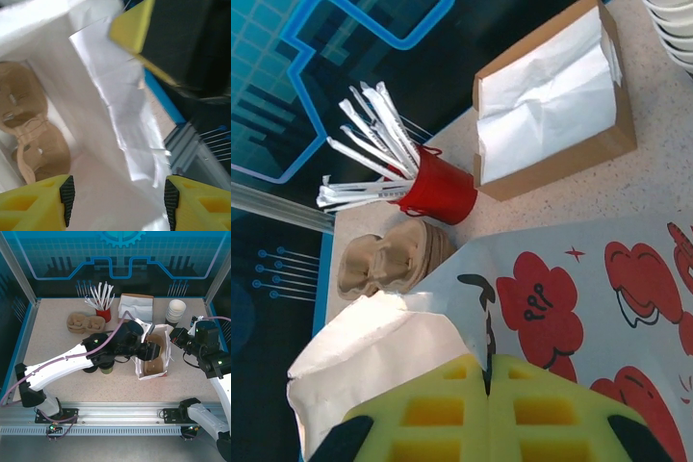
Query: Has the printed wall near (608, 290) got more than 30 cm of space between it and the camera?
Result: No.
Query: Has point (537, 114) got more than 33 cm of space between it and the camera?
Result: Yes.
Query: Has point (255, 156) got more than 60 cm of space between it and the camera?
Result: Yes.
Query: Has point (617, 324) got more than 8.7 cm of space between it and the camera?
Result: Yes.
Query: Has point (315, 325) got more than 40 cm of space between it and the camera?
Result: Yes.
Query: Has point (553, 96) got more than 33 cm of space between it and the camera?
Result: Yes.
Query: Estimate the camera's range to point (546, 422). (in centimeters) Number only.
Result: 7.0
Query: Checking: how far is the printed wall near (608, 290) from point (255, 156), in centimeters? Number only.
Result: 83.4
